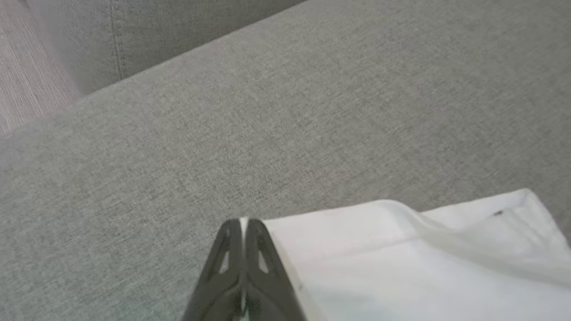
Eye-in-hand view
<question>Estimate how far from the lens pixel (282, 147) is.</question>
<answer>Somewhere near 14.4 centimetres.</answer>
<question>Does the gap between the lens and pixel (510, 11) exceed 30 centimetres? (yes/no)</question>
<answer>No.</answer>
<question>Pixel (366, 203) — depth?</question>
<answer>13.6 centimetres or so.</answer>
